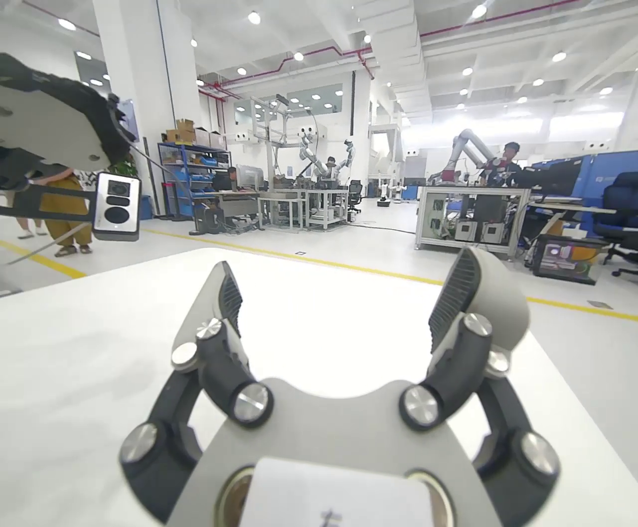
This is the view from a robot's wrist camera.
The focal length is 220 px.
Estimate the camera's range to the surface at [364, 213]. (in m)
5.511 m
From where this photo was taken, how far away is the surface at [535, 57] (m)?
4.758 m
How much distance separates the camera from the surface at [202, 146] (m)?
3.741 m
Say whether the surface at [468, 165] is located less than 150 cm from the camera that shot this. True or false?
false
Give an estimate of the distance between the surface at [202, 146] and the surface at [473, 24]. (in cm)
556.5 cm
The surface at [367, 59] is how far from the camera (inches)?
213.3 in
